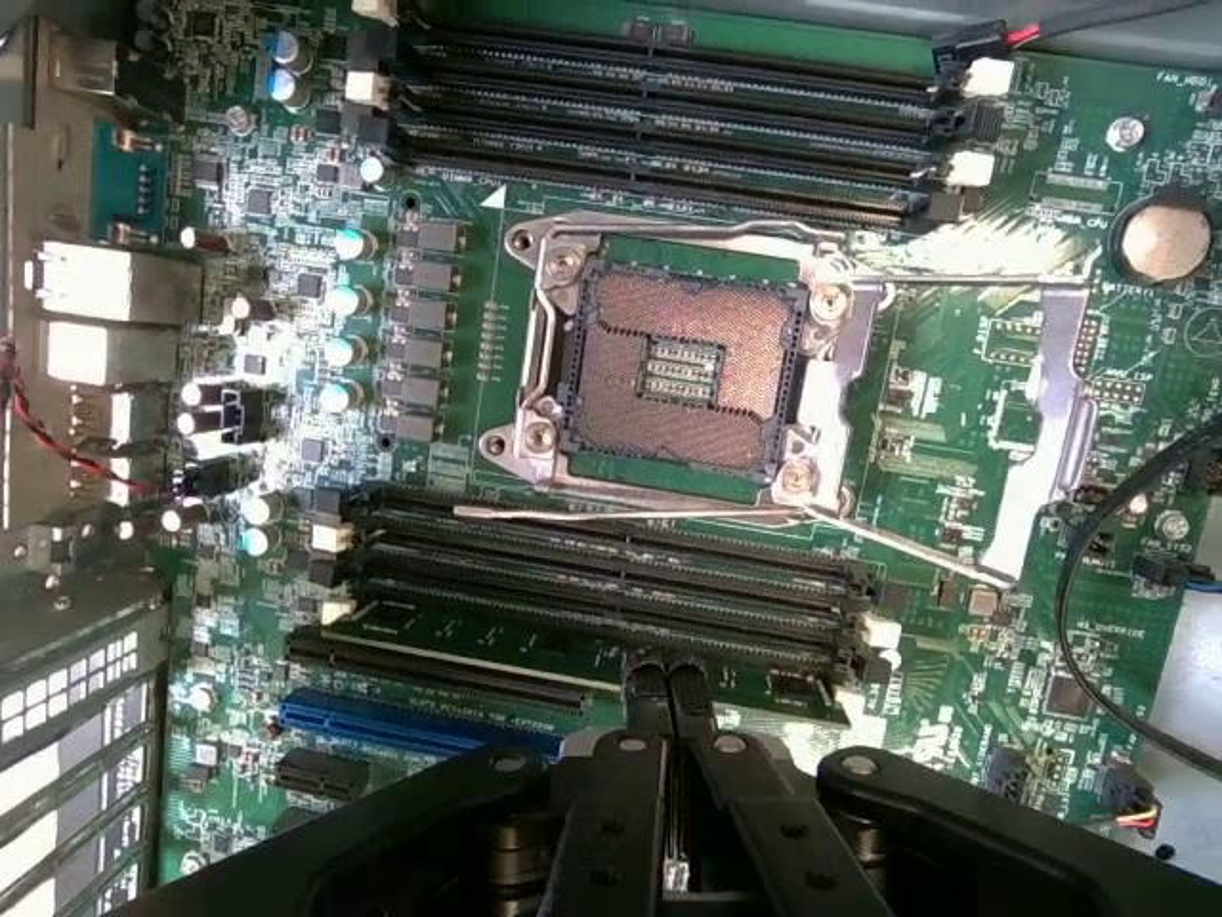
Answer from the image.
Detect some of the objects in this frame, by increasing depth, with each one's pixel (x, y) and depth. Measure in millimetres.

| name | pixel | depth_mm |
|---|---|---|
| black memory slot | [913, 123] | 184 |
| black memory slot | [592, 52] | 189 |
| black memory slot | [640, 140] | 191 |
| green motherboard | [1012, 373] | 194 |
| black memory slot | [461, 92] | 196 |
| black memory slot | [440, 155] | 196 |
| black memory slot | [820, 621] | 206 |
| black memory slot | [596, 554] | 211 |
| black memory slot | [636, 629] | 212 |
| black memory slot | [314, 646] | 215 |
| blue expansion slot | [314, 711] | 218 |

